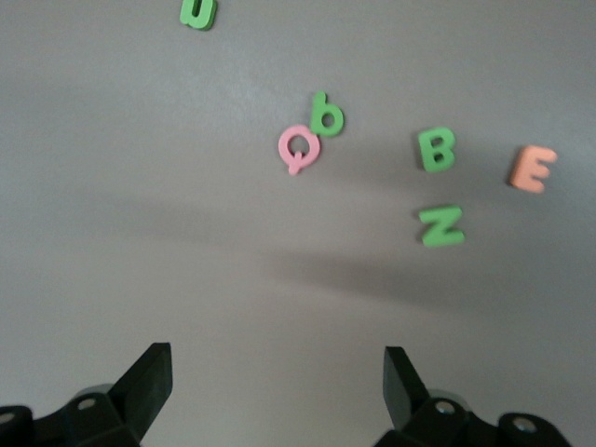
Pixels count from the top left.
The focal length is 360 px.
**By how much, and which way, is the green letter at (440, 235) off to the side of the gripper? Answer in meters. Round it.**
0.12 meters to the right

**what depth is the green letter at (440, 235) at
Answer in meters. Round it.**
0.29 meters

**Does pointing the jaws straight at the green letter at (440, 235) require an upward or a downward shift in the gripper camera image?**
up

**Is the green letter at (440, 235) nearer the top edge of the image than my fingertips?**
yes

